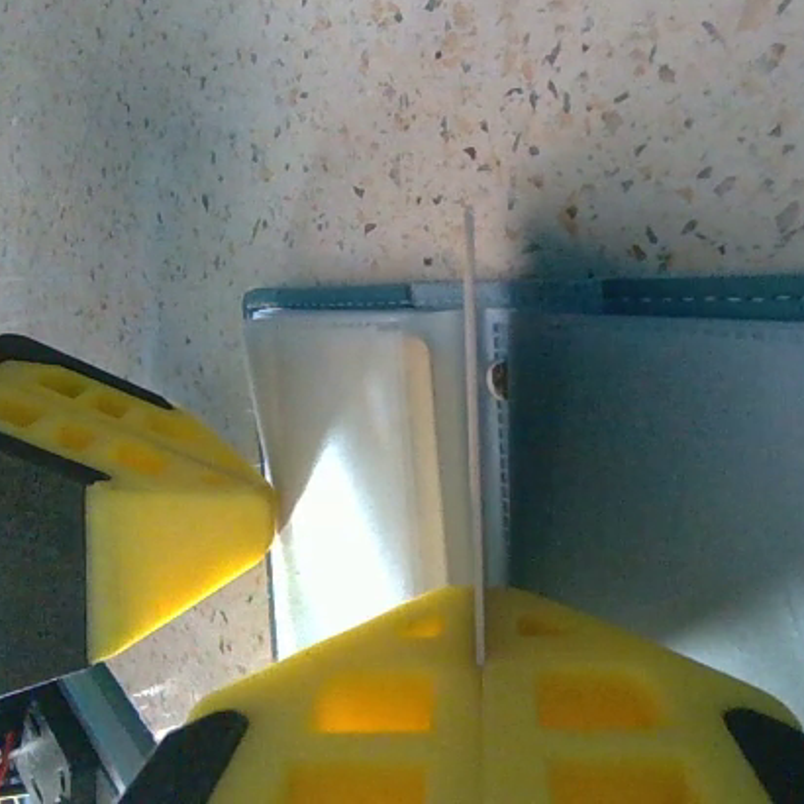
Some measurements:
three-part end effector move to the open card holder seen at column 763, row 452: right 0.034 meters / up 0.020 meters / forward 0.008 meters
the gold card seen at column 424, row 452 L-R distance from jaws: left 0.009 meters
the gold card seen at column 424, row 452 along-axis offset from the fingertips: 0.040 meters
